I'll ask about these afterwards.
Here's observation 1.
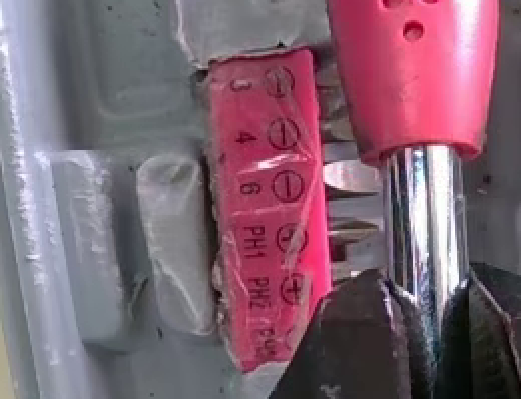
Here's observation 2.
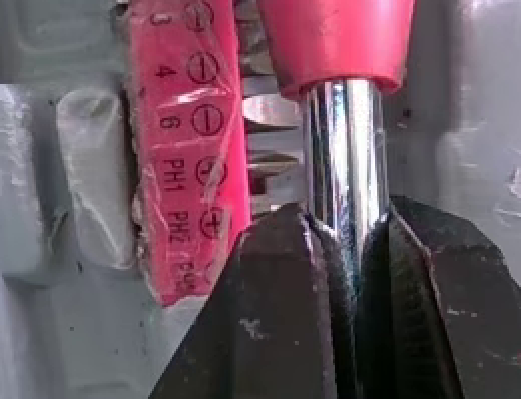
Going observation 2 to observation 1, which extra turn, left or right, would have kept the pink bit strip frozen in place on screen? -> right
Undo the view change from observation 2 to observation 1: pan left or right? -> right
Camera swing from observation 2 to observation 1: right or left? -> left
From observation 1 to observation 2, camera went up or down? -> down
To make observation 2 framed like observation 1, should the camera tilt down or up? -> up
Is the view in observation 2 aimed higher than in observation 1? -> no
